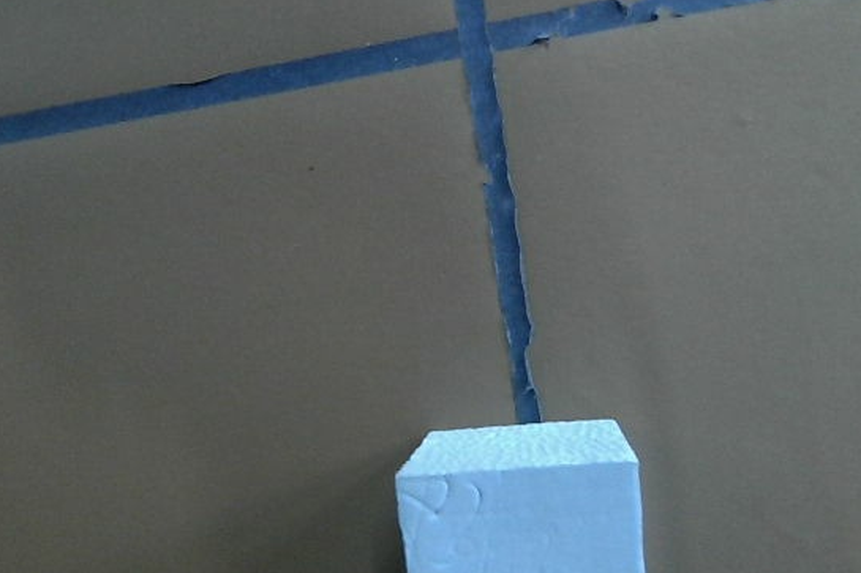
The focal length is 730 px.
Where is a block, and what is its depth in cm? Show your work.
Location: (520, 516)
Edge pixels: (407, 554), (640, 540)
Apparent size = √((640 - 407)² + (554 - 540)²) = 233 px
Actual size ≈ 5.6 cm
Depth = focal length · actual size / apparent size = 730 · 5.6 / 233 = 17.5 cm
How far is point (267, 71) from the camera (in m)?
0.247
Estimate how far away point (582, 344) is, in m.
0.235
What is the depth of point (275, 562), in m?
0.244
